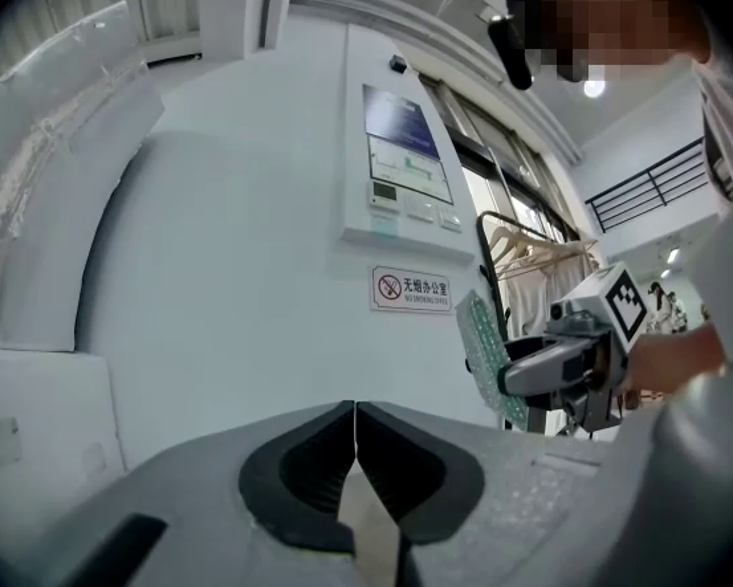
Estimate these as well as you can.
Q1. Depth estimate for the point at (x=337, y=272), please. In millimetres, please. Format: JSON
A1. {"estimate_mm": 456}

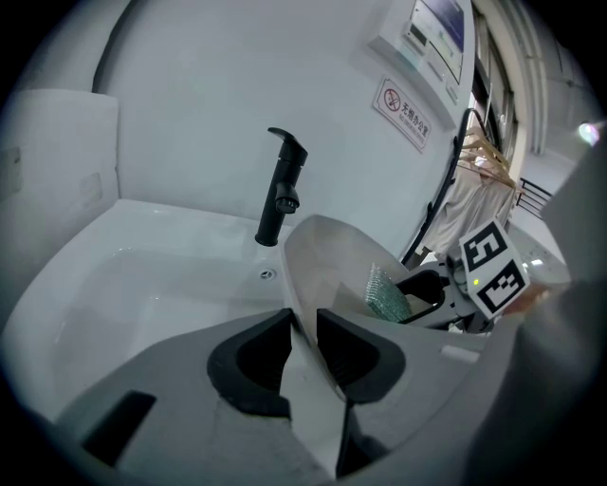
Q2. Depth estimate for the point at (x=235, y=202), please. In millimetres, please. Format: JSON
A2. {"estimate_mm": 303}

